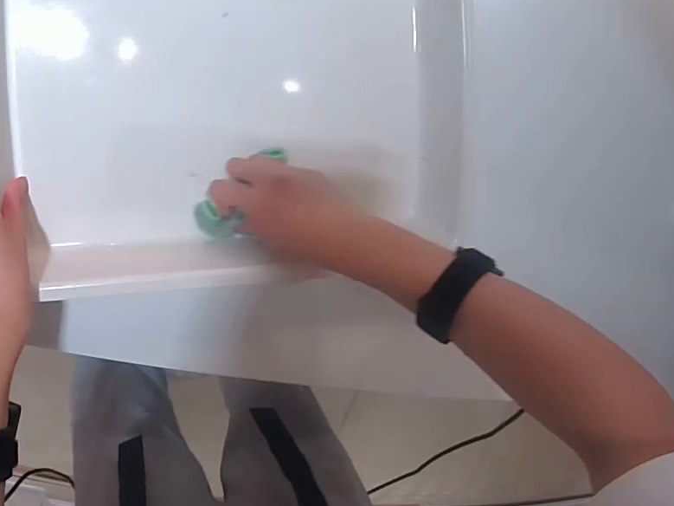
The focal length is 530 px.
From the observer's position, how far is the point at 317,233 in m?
0.372

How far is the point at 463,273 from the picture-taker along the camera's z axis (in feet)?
1.086

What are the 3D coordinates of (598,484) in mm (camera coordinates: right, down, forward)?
(142, 114, 233)

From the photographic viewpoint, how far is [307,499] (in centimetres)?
47.9

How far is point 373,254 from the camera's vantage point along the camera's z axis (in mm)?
357

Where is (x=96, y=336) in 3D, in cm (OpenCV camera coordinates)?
(-21.1, 7.5, 43.5)

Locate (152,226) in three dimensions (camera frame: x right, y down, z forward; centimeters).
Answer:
(-15.2, -2.2, 42.0)

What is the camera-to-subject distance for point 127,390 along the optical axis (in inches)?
29.03

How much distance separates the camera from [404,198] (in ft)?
1.621

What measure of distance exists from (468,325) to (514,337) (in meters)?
0.032

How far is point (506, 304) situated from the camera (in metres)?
0.302

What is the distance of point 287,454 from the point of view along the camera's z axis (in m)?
0.536

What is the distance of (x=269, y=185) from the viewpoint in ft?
1.277

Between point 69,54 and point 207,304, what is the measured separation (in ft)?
0.811
